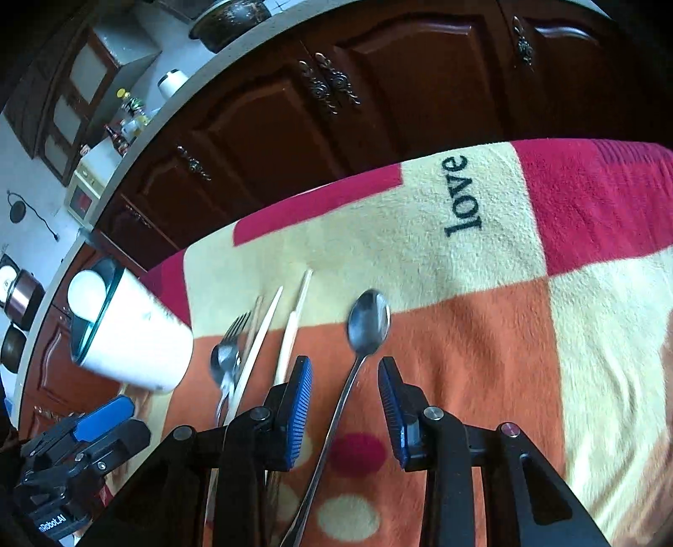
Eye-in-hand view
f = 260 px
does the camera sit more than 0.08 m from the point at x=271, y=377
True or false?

True

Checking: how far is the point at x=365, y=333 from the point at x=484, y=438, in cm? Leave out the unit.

10.7

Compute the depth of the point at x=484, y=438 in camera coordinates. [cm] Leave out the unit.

6.5

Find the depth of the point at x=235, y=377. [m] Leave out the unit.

0.186

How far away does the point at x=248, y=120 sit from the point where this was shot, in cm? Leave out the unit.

46.7

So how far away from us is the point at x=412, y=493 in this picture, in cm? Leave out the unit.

10.5

